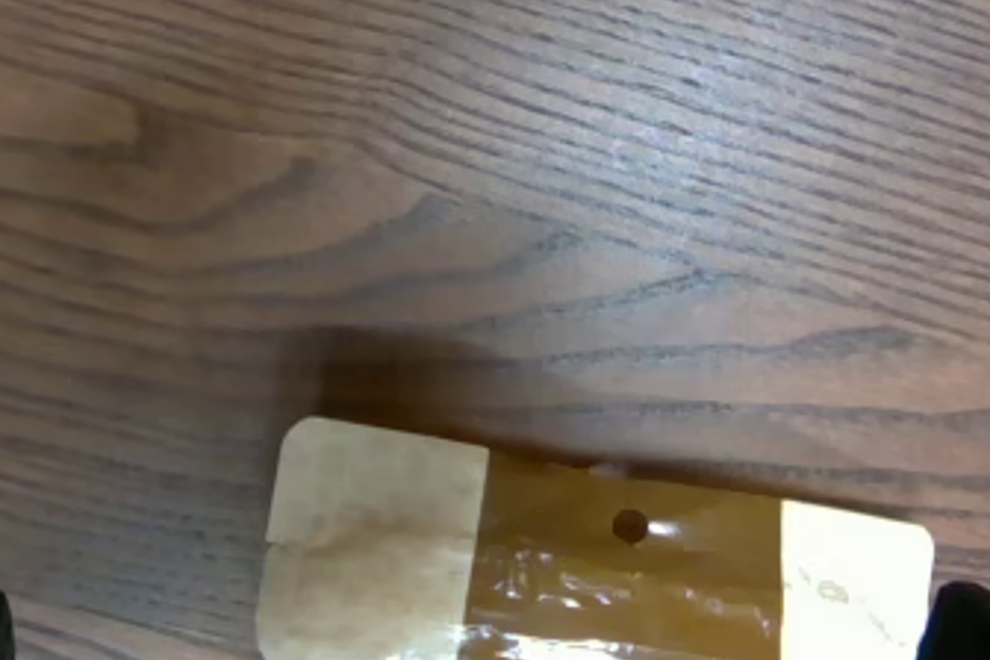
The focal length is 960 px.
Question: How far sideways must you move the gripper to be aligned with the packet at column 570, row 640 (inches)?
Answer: right by 1.0 inches

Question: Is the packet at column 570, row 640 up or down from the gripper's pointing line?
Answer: down

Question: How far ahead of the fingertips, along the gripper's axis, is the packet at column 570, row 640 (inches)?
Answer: 2.9 inches

